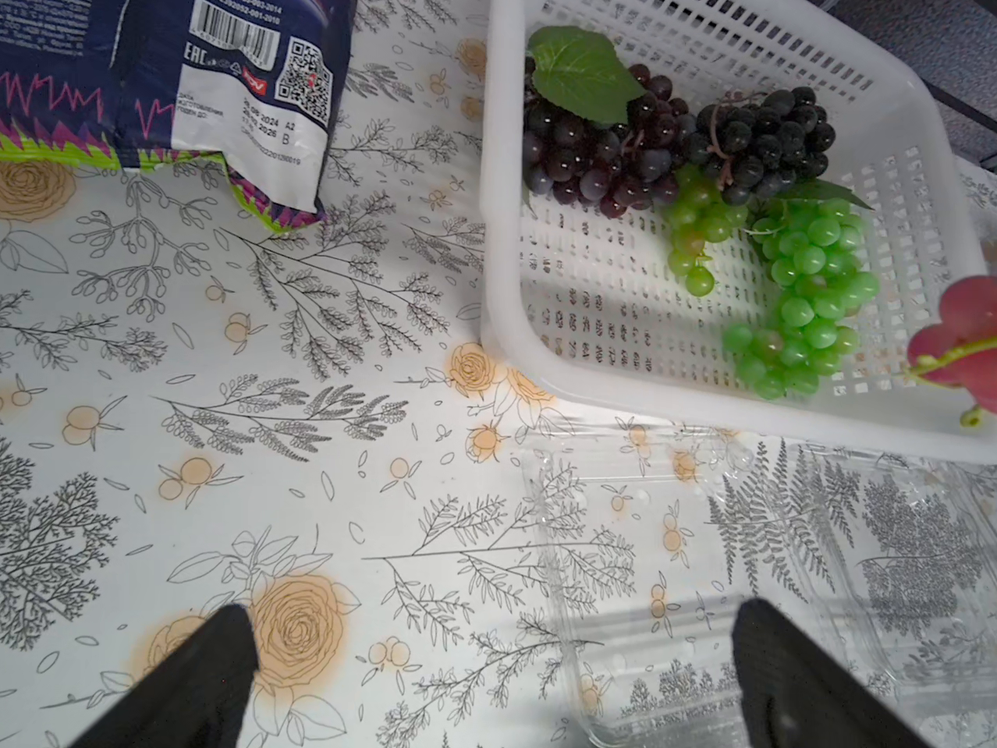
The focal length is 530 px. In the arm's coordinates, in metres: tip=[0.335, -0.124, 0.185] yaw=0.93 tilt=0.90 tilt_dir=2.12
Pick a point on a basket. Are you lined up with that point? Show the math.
Basket: pixel (590, 317)
Going straight down, the gripper lands at: (330, 566)
Error right in the picture ≈ 0.146 m
Error up in the picture ≈ 0.131 m
Picture right, in the arm's axes = (cos(yaw), sin(yaw)) = (cos(0.93), sin(0.93)) = (0.598, 0.802)
Picture up, in the arm's axes = (-sin(yaw), cos(yaw)) = (-0.802, 0.598)
Move = error right · picture right + error up · picture up = 0.146 · (0.598, 0.802) + 0.131 · (-0.802, 0.598) = (-0.018, 0.195) m
New position = tip + move = (0.335, -0.124) + (-0.018, 0.195) = (0.317, 0.071) m
Length of the move = √((-0.018)² + 0.195²) = 0.196 m
Lined up (within 0.02 m)? 0.196 ≥ 0.02, so no
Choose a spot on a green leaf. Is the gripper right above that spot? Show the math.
Green leaf: pixel (580, 77)
Going straight down, the gripper lands at: (330, 566)
Error right in the picture ≈ 0.105 m
Error up in the picture ≈ 0.243 m
Picture right, in the arm's axes = (cos(yaw), sin(yaw)) = (cos(0.93), sin(0.93)) = (0.598, 0.802)
Picture up, in the arm's axes = (-sin(yaw), cos(yaw)) = (-0.802, 0.598)
Move = error right · picture right + error up · picture up = 0.105 · (0.598, 0.802) + 0.243 · (-0.802, 0.598) = (-0.132, 0.230) m
New position = tip + move = (0.335, -0.124) + (-0.132, 0.230) = (0.203, 0.106) m
Length of the move = √((-0.132)² + 0.230²) = 0.265 m
Lined up (within 0.02 m)? 0.265 ≥ 0.02, so no
